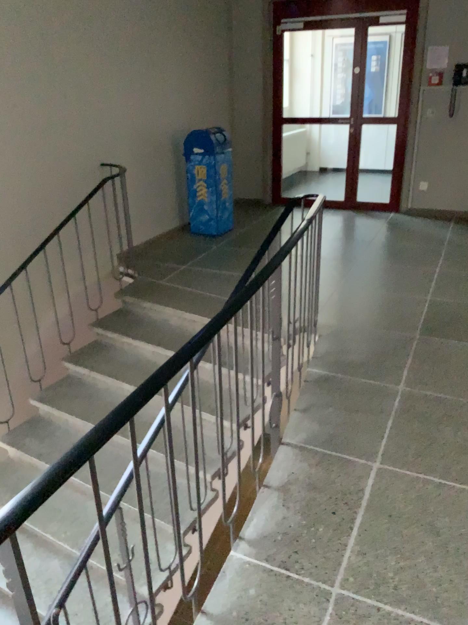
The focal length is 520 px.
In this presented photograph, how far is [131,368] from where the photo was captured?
3.94 metres

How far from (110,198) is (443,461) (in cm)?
368

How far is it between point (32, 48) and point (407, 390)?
11.3 feet

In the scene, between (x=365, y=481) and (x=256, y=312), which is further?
(x=256, y=312)

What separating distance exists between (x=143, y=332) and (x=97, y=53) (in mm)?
2384

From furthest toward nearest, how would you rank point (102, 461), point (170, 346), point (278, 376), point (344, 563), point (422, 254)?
point (422, 254)
point (170, 346)
point (102, 461)
point (278, 376)
point (344, 563)

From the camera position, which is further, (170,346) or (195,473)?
(170,346)

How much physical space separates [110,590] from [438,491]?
4.57 feet

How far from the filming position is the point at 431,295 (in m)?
4.02

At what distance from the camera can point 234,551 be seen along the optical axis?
6.17ft

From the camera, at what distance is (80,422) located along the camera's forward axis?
3.72 meters

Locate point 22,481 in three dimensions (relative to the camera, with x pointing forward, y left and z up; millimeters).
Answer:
(3498, 1416, -1174)

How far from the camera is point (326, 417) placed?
2621 millimetres

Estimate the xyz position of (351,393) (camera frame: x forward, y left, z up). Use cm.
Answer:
(282, -64, -47)

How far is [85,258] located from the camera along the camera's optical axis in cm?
447

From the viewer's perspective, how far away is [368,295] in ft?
13.4

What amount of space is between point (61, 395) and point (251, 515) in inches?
91.4

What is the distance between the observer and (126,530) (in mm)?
2758

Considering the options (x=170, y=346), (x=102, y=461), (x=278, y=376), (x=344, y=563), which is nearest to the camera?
(x=344, y=563)

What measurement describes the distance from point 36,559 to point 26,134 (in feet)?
9.29

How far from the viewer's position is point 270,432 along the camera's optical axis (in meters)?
2.38

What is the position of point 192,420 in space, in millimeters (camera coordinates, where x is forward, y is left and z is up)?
(2160, 167, -473)

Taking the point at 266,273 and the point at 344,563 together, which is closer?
the point at 344,563
